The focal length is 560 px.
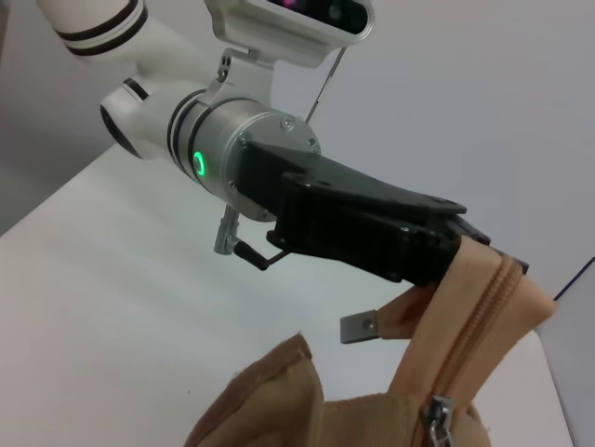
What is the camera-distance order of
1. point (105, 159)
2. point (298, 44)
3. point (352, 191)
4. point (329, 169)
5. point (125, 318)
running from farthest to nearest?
point (105, 159)
point (125, 318)
point (298, 44)
point (329, 169)
point (352, 191)

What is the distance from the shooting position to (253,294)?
554 mm

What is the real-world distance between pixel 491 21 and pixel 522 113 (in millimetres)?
106

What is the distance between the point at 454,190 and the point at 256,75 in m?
0.441

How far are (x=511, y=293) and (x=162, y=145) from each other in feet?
0.757

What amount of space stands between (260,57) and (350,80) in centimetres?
36.5

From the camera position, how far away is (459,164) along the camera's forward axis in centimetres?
66.7

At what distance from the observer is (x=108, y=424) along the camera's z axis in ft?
1.265

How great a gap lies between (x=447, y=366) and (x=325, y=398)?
348 millimetres

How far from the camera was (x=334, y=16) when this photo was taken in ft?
0.915

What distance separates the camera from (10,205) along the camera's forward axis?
829mm

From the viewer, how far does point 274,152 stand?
0.249 metres

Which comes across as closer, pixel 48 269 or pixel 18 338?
pixel 18 338

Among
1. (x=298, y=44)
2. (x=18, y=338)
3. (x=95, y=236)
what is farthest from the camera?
(x=95, y=236)

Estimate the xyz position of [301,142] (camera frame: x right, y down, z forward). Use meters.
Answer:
(-0.001, -0.042, 0.284)

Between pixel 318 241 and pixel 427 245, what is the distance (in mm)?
39

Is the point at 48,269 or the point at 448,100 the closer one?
the point at 48,269

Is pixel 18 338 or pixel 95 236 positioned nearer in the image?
pixel 18 338

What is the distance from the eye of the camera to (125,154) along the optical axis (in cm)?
64.3

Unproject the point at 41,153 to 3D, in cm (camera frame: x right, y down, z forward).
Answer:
(-35.7, -9.7, 77.3)

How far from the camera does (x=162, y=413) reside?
16.17 inches

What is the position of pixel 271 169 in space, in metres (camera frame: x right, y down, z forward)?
(-0.014, -0.024, 0.243)

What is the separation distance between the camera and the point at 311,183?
0.206m
